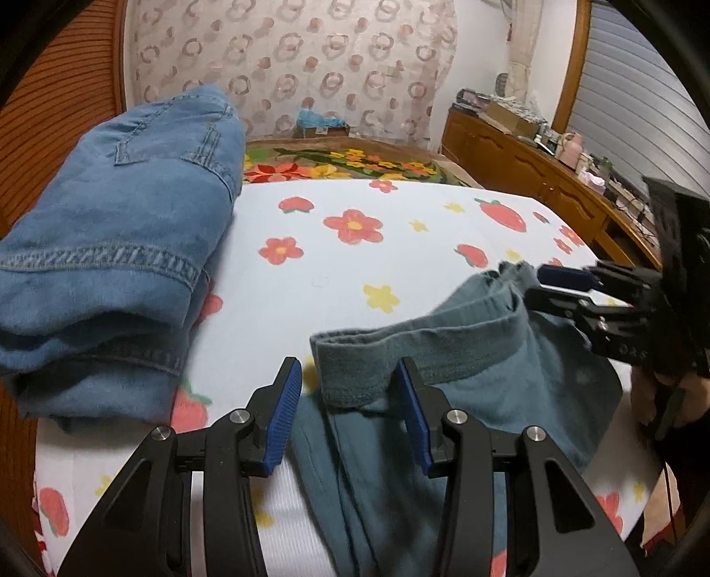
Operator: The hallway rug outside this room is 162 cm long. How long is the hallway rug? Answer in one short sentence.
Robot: The hallway rug is 162 cm long.
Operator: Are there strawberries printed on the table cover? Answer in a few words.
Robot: Yes, there are.
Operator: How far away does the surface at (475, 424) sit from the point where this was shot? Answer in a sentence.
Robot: I'd say 0.069m.
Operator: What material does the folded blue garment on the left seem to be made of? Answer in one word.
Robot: Denim
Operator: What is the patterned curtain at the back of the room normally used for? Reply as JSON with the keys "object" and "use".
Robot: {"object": "curtain", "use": "covering a window"}
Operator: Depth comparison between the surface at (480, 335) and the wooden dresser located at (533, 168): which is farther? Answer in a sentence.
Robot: The wooden dresser located at (533, 168) is more distant.
